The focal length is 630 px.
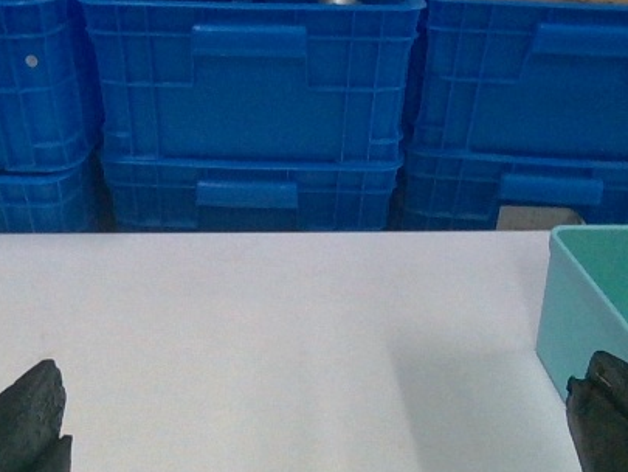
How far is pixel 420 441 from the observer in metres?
0.405

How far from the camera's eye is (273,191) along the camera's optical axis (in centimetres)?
63.2

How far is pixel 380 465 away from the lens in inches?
15.23

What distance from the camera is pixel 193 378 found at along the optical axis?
0.444 meters

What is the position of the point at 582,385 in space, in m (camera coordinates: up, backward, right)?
(-0.024, -0.105, 0.043)

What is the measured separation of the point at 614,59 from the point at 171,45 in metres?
0.423

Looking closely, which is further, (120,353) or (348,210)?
(348,210)

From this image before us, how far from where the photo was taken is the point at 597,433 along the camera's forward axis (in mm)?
100

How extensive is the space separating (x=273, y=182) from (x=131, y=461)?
33.1 cm

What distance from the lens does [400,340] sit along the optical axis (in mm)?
488

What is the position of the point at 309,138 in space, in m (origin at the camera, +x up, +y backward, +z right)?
(0.096, -0.622, -0.005)

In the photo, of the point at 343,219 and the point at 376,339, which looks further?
the point at 343,219

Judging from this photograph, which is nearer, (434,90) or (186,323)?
(186,323)

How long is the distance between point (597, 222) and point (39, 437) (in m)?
0.716

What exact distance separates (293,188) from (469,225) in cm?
21.8

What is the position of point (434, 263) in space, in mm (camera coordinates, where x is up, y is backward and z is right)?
(-25, -584, 110)

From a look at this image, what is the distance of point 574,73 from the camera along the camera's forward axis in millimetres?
630

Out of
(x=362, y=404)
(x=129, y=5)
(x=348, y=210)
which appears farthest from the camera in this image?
(x=348, y=210)

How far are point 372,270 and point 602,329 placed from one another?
22.3 cm

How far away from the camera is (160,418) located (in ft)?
1.344

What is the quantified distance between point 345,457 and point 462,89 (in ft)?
1.316

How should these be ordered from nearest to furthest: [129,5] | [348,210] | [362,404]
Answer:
[362,404]
[129,5]
[348,210]

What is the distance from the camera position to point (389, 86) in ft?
1.973
